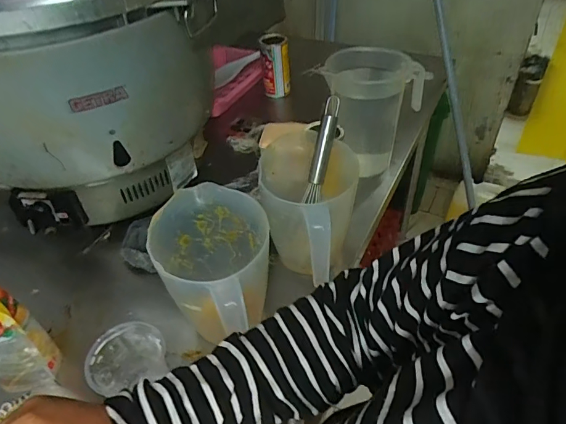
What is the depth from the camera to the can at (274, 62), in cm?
105.0
